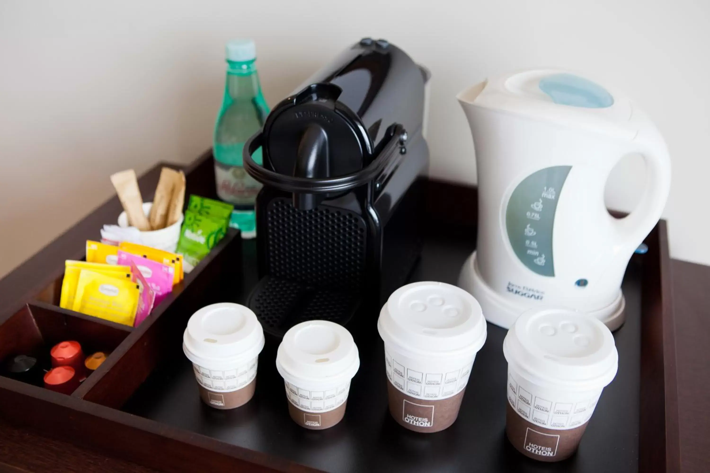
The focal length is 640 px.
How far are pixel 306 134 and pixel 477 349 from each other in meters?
0.26

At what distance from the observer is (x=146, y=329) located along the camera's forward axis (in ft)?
2.14

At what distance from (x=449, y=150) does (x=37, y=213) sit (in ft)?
2.72

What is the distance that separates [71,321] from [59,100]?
0.61m

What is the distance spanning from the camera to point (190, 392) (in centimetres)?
66

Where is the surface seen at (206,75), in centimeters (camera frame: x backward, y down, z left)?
(-104, -26, 24)

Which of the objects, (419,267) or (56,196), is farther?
(56,196)

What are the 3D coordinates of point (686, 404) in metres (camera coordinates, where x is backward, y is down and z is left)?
(-0.65, 0.17, -0.34)

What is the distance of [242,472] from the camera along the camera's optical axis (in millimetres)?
521

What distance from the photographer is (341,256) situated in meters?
0.71

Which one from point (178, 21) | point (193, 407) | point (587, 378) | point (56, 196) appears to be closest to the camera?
point (587, 378)

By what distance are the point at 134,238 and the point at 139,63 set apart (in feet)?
1.38

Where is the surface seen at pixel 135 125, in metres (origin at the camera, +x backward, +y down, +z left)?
(-1.12, -0.19, 0.38)

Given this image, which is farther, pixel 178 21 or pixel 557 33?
pixel 178 21

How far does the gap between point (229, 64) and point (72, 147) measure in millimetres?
483

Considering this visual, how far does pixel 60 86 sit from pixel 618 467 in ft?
3.42

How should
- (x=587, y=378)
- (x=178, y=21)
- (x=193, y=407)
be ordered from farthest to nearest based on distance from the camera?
(x=178, y=21)
(x=193, y=407)
(x=587, y=378)

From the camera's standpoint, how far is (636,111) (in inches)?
25.6

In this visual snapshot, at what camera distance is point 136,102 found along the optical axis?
1094mm

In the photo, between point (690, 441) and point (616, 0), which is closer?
point (690, 441)

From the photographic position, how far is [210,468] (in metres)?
0.53

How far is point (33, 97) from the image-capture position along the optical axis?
44.9 inches

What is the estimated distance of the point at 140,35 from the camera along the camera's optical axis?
1.03 metres
